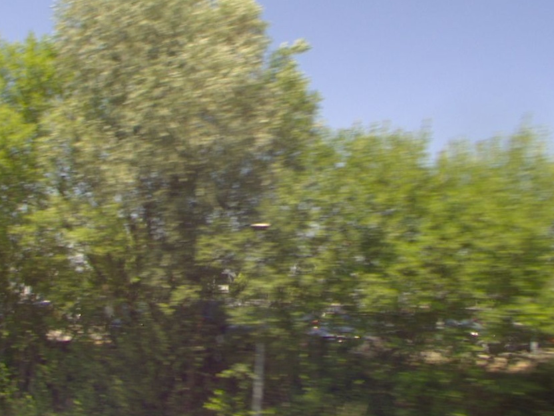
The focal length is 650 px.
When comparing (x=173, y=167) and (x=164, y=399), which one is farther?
(x=164, y=399)

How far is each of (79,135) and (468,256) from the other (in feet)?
26.1

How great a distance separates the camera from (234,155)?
537 inches

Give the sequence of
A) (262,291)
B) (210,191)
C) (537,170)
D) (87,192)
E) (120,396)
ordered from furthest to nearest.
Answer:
1. (87,192)
2. (120,396)
3. (210,191)
4. (262,291)
5. (537,170)

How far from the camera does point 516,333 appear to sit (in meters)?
11.9

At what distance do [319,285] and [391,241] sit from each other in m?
1.76

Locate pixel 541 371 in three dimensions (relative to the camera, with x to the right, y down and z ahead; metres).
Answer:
(5.29, 3.20, 13.66)

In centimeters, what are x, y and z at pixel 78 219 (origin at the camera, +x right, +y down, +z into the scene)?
(-419, 22, 1349)

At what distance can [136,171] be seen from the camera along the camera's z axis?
13.3m

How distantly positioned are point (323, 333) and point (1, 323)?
9.35 m

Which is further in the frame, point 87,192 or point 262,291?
point 87,192

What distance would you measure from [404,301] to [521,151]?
3.53 meters

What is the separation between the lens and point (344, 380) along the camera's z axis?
14341 millimetres

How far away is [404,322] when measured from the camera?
45.2 feet

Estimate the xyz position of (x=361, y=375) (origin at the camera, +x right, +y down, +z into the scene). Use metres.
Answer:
(2.01, 3.91, 15.93)

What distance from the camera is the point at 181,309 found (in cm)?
1527

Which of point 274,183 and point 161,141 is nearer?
point 161,141

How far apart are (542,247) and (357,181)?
3529 mm

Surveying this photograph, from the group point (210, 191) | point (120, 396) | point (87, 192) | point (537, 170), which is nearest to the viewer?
point (537, 170)

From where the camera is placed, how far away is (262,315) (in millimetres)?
13240

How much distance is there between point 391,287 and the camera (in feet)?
40.7

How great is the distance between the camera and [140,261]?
55.4ft

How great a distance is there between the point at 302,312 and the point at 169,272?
3071 mm
